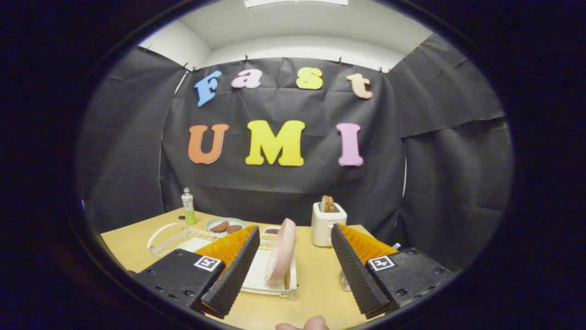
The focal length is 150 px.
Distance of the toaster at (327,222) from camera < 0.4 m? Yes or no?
No.
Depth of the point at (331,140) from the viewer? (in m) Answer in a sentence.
It's roughly 0.843 m from the lens.
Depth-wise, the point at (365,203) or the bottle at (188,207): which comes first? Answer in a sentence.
The bottle at (188,207) is nearer the lens.
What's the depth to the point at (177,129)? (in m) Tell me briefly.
Estimated at 0.741 m.
